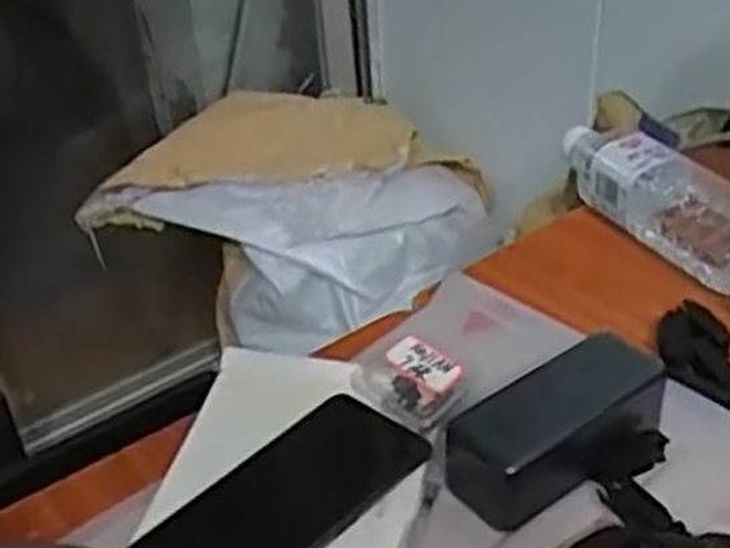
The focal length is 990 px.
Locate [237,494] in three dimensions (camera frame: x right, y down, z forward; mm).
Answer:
(-71, 122, 549)

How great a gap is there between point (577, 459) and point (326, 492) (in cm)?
14.1

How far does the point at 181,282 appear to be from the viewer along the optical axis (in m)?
1.347

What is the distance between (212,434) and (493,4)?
1.054 m

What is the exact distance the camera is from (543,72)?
1.425 m

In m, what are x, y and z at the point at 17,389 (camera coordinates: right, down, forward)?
(-0.537, 0.179, 1.551)

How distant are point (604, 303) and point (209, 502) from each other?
0.322m

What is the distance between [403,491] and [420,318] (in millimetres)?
157

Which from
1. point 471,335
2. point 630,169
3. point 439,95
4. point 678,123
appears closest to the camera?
point 471,335

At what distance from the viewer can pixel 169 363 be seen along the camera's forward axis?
1.436 meters

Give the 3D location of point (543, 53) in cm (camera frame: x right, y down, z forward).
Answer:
(26.1, -32.1, 145.5)

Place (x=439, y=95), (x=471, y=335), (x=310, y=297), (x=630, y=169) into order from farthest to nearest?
(x=439, y=95)
(x=310, y=297)
(x=630, y=169)
(x=471, y=335)

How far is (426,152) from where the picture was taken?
1222 millimetres

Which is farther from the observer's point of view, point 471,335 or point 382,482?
point 471,335

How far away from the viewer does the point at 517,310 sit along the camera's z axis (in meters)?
0.656

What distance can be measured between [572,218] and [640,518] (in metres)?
0.282

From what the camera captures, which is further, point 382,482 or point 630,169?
point 630,169

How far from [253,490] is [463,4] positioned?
105.8 centimetres

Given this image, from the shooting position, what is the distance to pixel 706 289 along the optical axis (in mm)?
674

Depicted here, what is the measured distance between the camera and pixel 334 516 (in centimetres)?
52.8

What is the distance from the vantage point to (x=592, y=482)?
0.540 metres

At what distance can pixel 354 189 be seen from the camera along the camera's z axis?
3.889ft
